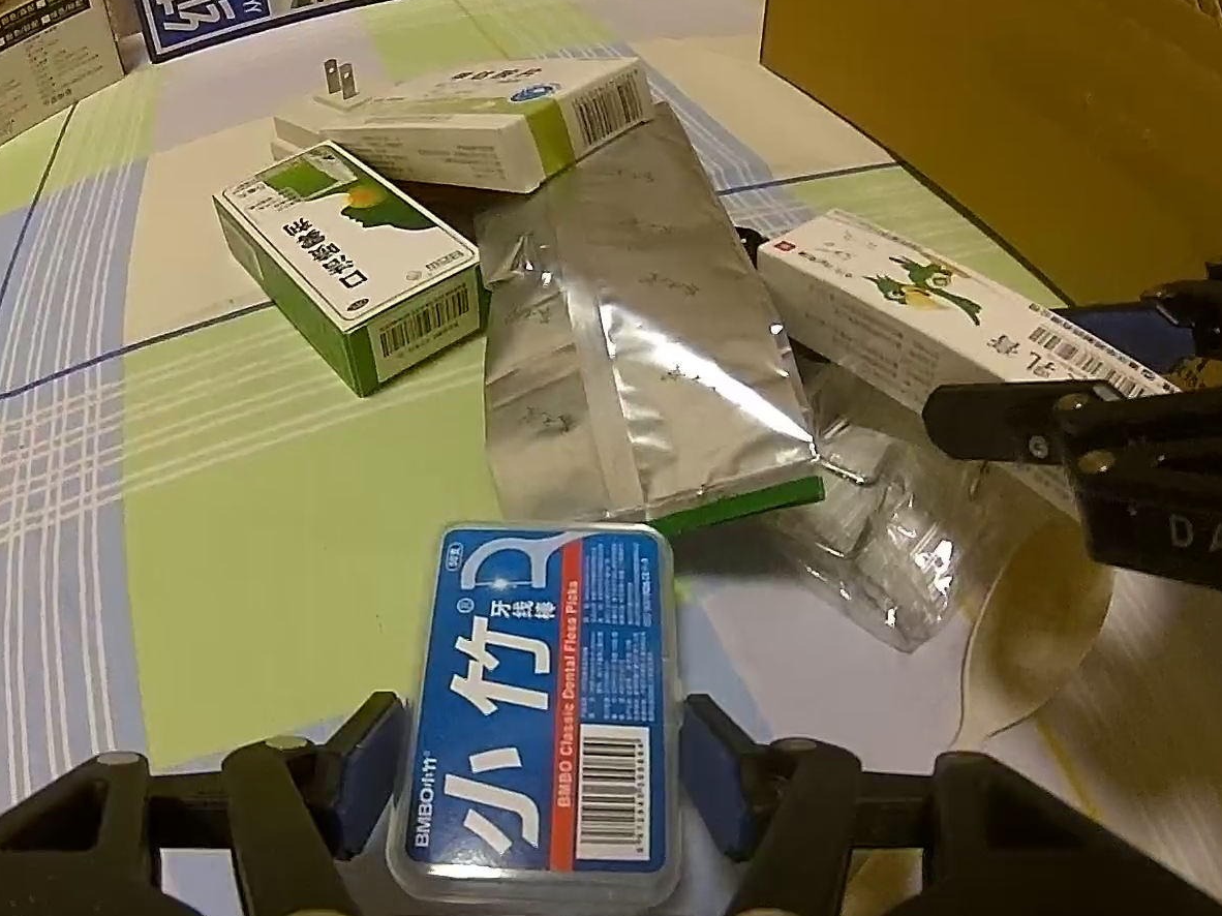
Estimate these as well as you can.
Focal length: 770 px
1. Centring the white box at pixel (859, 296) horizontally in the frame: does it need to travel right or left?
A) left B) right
A
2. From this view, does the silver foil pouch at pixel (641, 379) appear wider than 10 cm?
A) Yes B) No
B
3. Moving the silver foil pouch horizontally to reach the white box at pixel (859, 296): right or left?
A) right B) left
A
